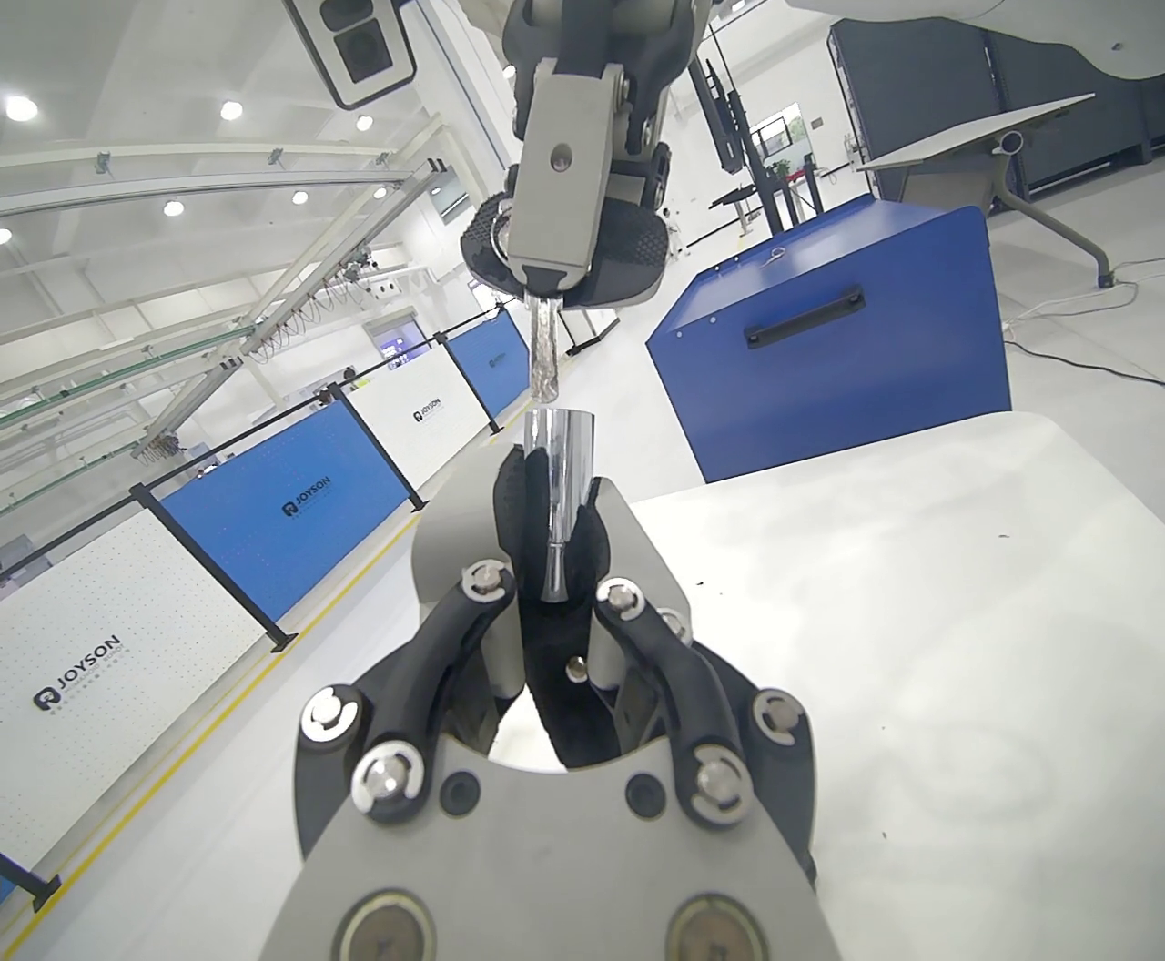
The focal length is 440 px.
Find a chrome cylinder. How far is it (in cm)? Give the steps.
Location: (560, 431)
Opposite edges: (556, 601), (559, 409)
Size in the image = √((559 - 556)² + (601 - 409)²) = 192 px
Physical size ≈ 5.0 cm
Distance = focal length · physical size / size in the image = 440 · 5.0 / 192 = 11.5 cm
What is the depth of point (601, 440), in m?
2.881
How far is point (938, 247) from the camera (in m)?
0.461
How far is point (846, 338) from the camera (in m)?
0.541
